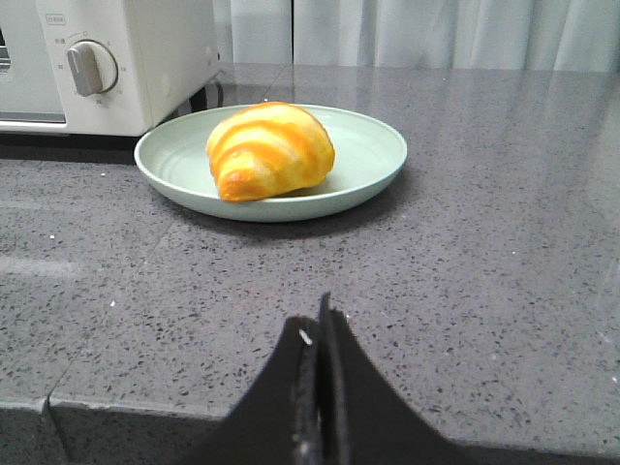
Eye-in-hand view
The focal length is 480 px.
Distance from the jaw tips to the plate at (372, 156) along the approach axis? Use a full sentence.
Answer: Only counting the approach direction, the plate at (372, 156) is forward of the fingertip plane by 274mm.
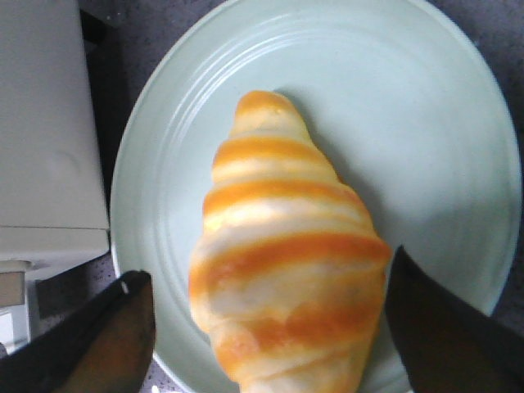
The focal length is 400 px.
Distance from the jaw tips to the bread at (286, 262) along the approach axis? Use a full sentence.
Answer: Only counting the approach direction, the bread at (286, 262) is forward of the fingertip plane by 15mm.
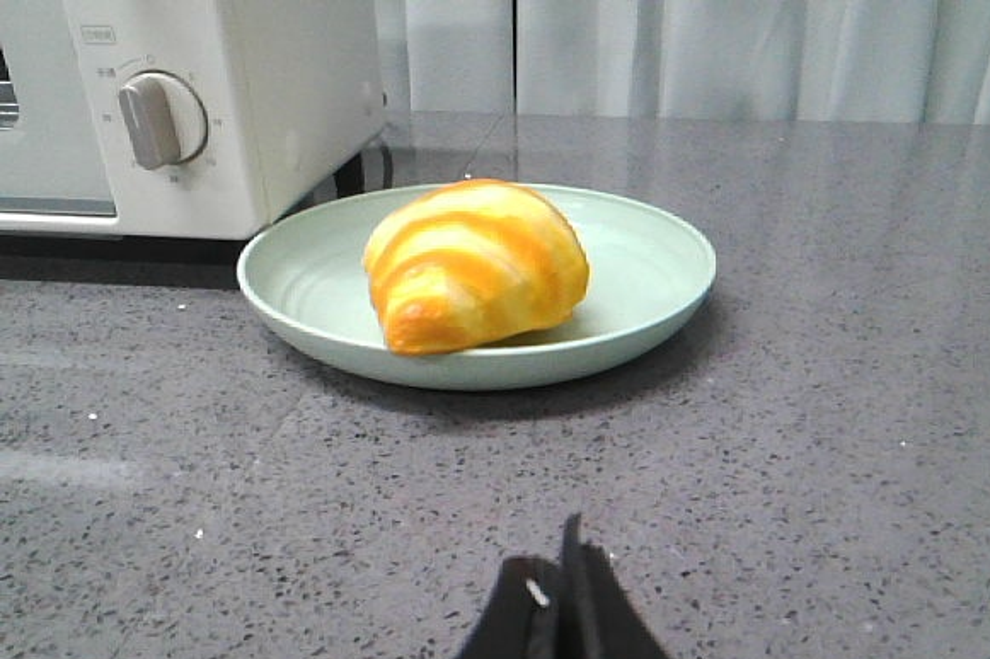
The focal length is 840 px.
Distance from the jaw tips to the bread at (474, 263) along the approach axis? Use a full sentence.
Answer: Only counting the approach direction, the bread at (474, 263) is forward of the fingertip plane by 171mm.
